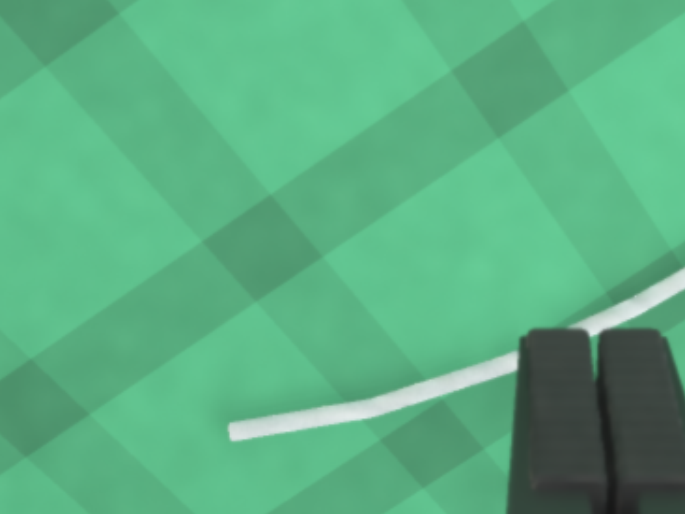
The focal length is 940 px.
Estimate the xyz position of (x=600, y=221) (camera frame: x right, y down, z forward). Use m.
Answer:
(0.053, -0.007, 0.187)

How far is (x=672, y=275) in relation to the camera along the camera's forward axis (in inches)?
7.47

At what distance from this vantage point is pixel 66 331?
19.8 cm

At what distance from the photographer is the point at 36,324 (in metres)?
0.197

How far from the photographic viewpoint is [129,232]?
0.619 ft

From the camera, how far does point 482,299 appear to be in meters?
0.194

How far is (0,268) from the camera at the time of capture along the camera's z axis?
0.630 feet

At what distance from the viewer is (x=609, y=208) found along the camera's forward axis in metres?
0.186

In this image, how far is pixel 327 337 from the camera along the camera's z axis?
19.8cm

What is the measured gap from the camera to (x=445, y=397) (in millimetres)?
204
